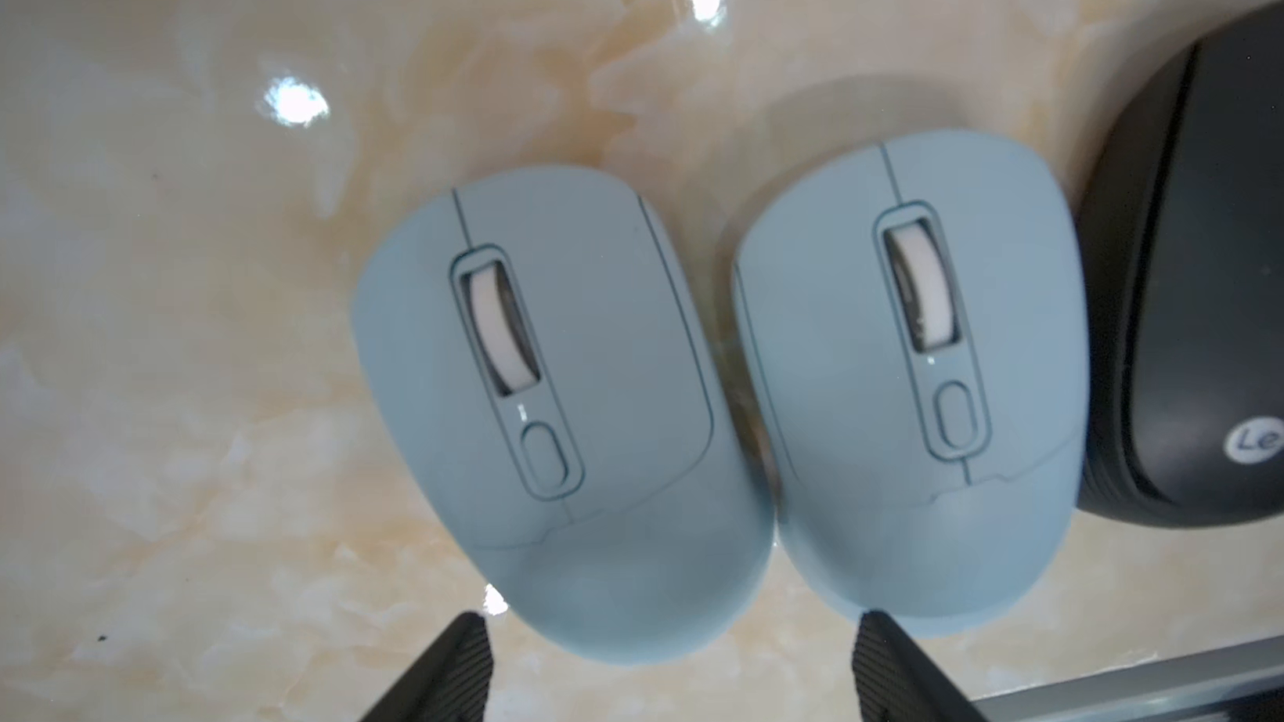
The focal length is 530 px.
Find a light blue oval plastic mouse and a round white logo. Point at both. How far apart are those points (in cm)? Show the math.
Light blue oval plastic mouse: pixel (910, 287), depth ≈ 8.3 cm
Round white logo: pixel (1259, 438), depth ≈ 9.3 cm
Difference in the image plane ≈ 7.0 cm
Depth difference = 9.3 − 8.3 = 1.0 cm
Total distance = √(difference in the image plane² + depth difference²) = √(7.0² + 1.0²) = 7.1 cm
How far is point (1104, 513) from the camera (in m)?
0.115
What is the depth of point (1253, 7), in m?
0.094
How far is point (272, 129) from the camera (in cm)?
9.3
